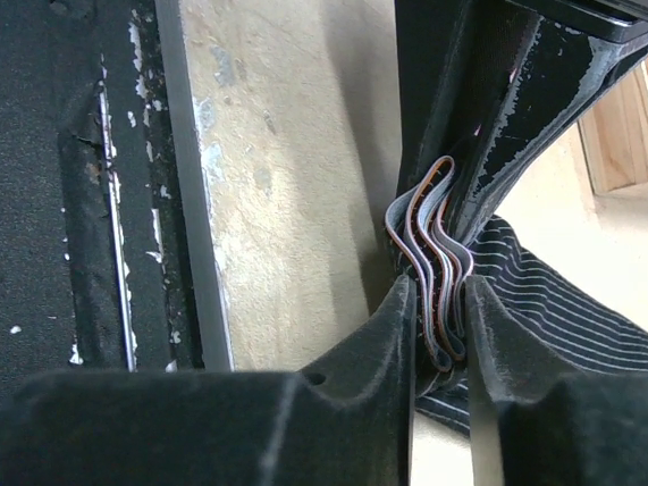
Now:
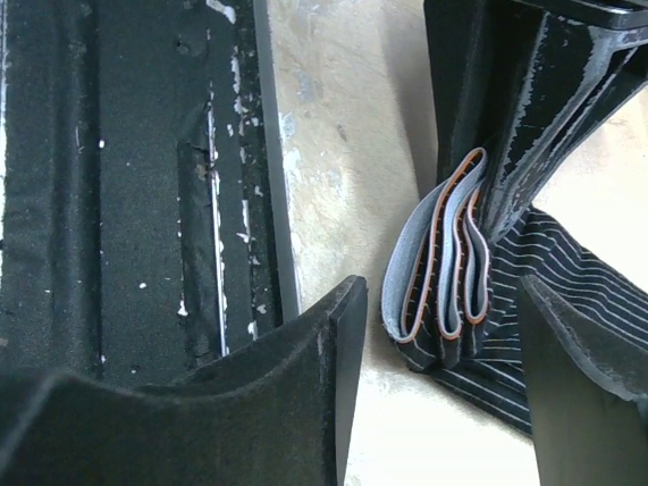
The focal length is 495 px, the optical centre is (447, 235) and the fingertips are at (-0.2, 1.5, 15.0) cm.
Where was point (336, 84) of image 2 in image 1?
[261, 65]
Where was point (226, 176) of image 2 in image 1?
[129, 179]
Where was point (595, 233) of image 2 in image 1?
[525, 231]
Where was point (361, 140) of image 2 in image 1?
[292, 133]
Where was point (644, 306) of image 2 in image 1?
[577, 301]
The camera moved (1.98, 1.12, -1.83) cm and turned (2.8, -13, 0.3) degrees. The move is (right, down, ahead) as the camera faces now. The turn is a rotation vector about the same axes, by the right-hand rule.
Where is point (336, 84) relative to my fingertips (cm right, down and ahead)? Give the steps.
In image 1: (261, 65)
Lens distortion: small
Without the rotation = (261, 65) rotated by (-2.8, 13, -0.3) degrees = (382, 101)
Disparity in x = 382 - 336 = 46 px
Pixels from centre = 382 - 447 = -65 px
Depth = (focal length * move right - pixels from centre * move ahead) / disparity = (495 * 1.98 - (-65) * (-1.83)) / 46 = (980.1 - 118.95) / 46 = 861.15 / 46 = 18.7 cm
Right of the camera = (x - centre x) * depth / focal length = (336 - 447) * 18.7 / 495 = -4.2 cm
Down from the camera = (y - centre y) * depth / focal length = (84 - 235) * 18.7 / 495 = -5.7 cm
From the fingertips = (right, down, depth) - fingertips = (-4.2, -5.7, 18.7) - (-0.2, 1.5, 15.0) = (-4.0, -7.2, 3.7) cm
Between the fingers? no
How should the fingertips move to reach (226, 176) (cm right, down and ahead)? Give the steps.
In image 1: (129, 179)
Lens distortion: small
Without the rotation = (129, 179) rotated by (-2.8, 13, -0.3) degrees = (270, 209)
Disparity in x = 270 - 226 = 44 px
Pixels from centre = 270 - 447 = -177 px
Depth = (focal length * move right - pixels from centre * move ahead) / disparity = (495 * 1.98 - (-177) * (-1.83)) / 44 = (980.1 - 323.91) / 44 = 656.19 / 44 = 14.9 cm
Right of the camera = (x - centre x) * depth / focal length = (226 - 447) * 14.9 / 495 = -6.7 cm
Down from the camera = (y - centre y) * depth / focal length = (176 - 235) * 14.9 / 495 = -1.8 cm
From the fingertips = (right, down, depth) - fingertips = (-6.7, -1.8, 14.9) - (-0.2, 1.5, 15.0) = (-6.5, -3.3, -0.1) cm
Between the fingers? no
